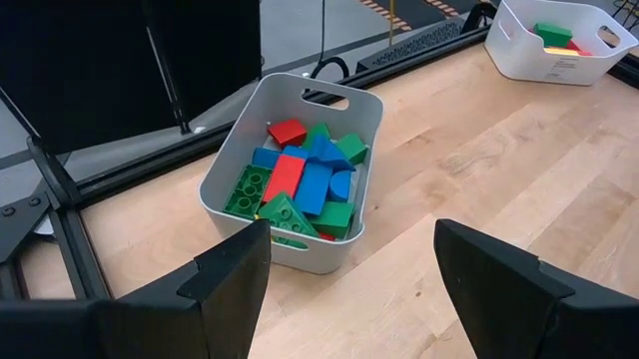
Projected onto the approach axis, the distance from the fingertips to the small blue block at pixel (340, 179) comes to 9.2 inches.
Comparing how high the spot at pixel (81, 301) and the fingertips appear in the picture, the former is lower.
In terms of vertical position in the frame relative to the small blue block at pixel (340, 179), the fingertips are further down.
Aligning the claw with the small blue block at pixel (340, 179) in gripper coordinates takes 0.4 inches right and 2.4 inches down.
